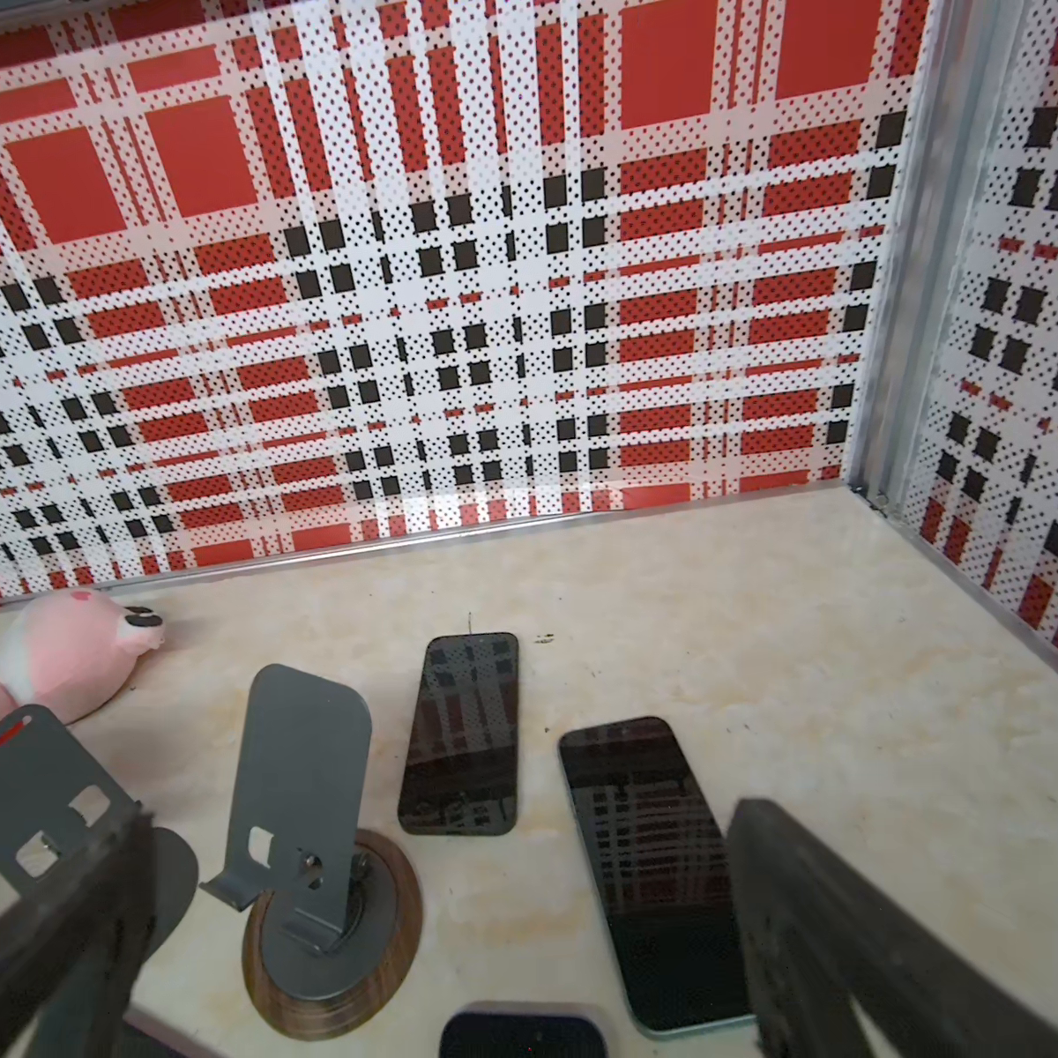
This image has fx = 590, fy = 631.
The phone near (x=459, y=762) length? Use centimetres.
14.0 centimetres.
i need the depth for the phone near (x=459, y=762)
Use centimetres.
37.3 centimetres.
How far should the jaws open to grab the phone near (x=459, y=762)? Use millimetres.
71 millimetres.
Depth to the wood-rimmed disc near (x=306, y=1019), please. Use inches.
10.7 inches.
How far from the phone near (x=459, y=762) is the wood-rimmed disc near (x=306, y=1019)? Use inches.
5.7 inches.
